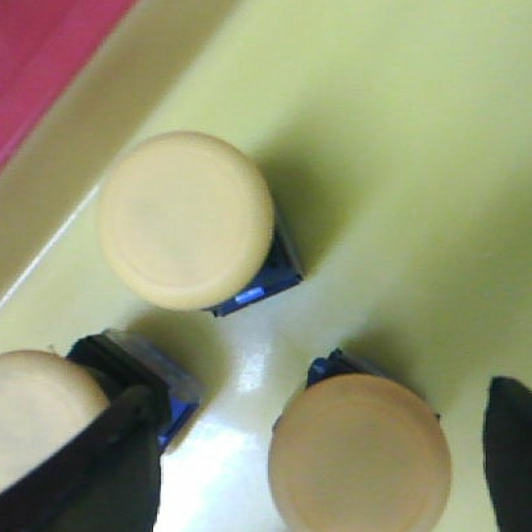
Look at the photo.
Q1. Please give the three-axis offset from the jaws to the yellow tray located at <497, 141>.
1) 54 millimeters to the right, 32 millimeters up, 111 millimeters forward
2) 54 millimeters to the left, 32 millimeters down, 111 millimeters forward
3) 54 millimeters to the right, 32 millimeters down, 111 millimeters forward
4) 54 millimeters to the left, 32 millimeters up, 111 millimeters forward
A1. 1

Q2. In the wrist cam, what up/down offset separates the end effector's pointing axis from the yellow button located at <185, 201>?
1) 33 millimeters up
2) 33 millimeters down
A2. 1

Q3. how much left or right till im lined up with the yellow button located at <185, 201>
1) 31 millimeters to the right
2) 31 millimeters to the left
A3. 2

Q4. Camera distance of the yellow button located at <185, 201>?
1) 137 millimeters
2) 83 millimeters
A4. 1

